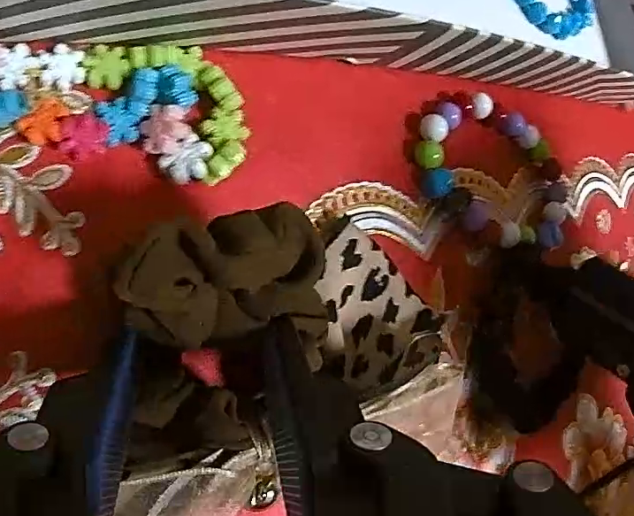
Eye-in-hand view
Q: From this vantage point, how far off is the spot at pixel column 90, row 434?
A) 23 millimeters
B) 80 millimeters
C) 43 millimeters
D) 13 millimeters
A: B
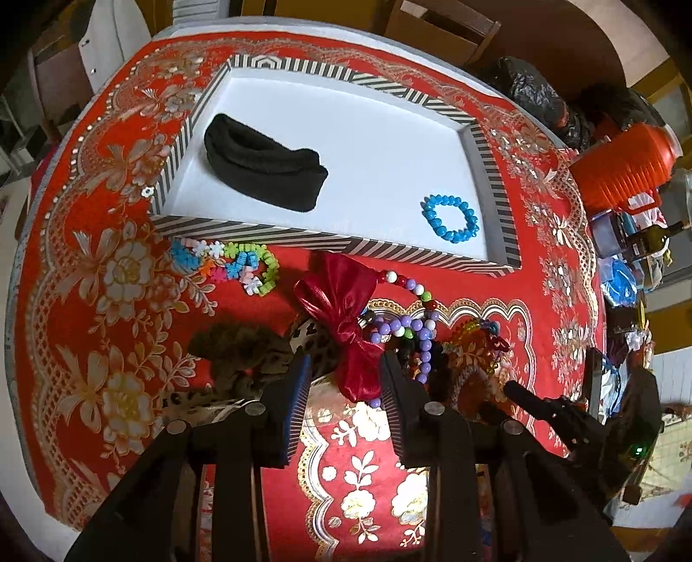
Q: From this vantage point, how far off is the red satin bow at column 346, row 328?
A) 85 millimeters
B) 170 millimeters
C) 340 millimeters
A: B
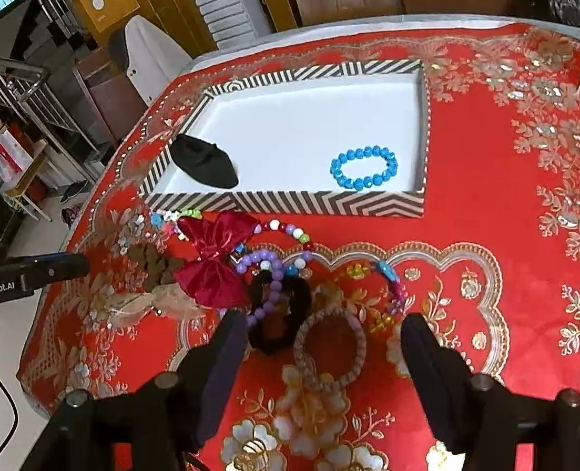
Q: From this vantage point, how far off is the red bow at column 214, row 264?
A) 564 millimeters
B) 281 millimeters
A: B
